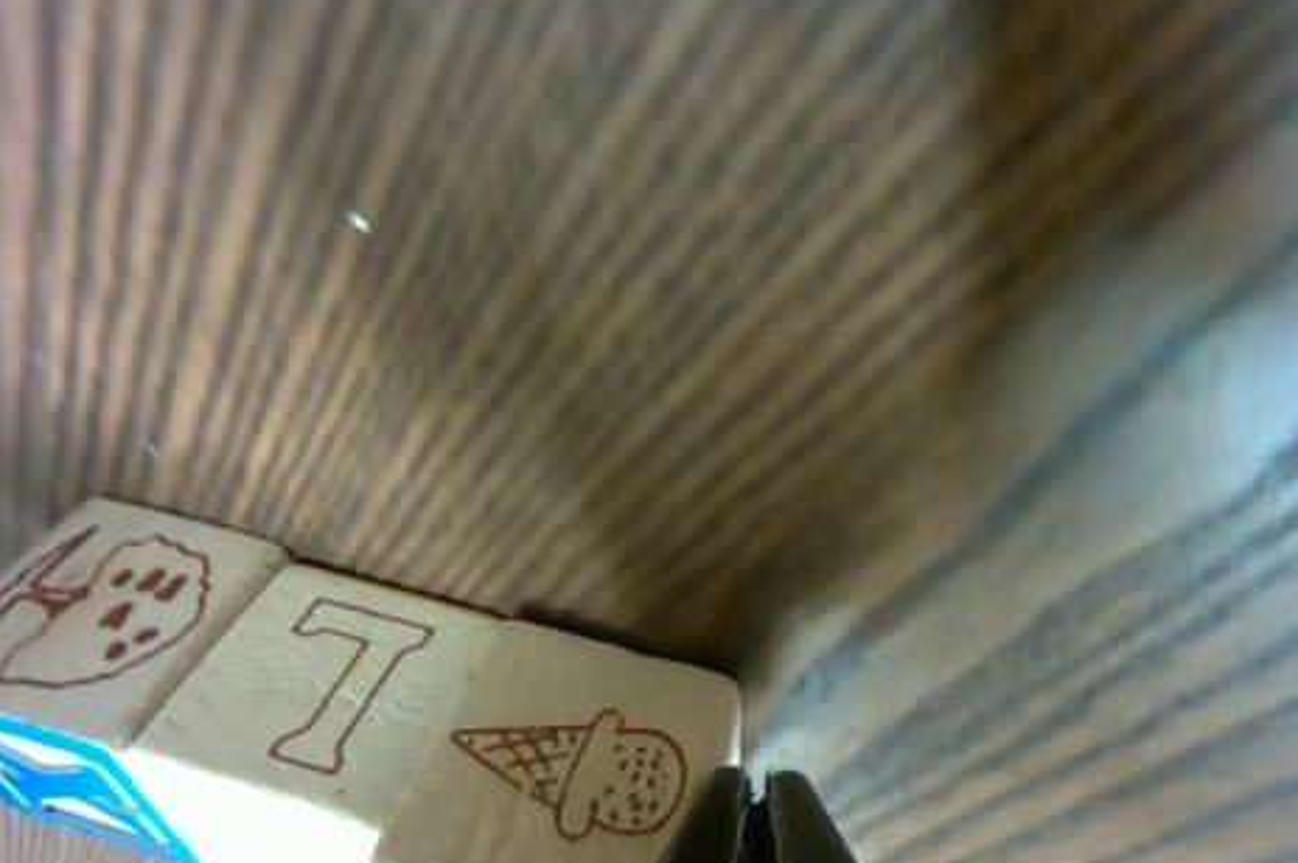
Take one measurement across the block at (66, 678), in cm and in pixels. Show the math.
Real size ~ 4.0 cm
Opposite edges: (26, 810), (120, 504)
Size in pixels = sqrt((120 - 26)**2 + (810 - 504)**2) = 320 px
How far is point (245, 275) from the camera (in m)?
0.086
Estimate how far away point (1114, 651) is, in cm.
8.6
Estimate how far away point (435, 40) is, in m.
0.065
